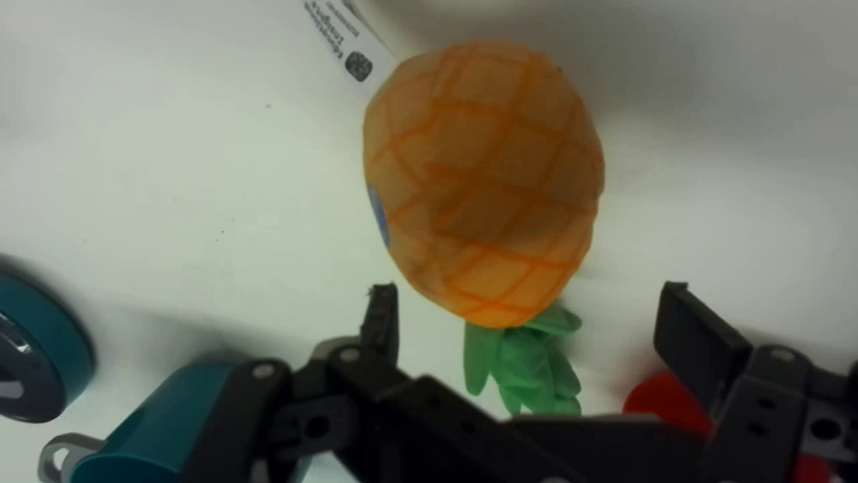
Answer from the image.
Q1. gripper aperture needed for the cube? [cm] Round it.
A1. not in this picture

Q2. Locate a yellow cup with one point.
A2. not found

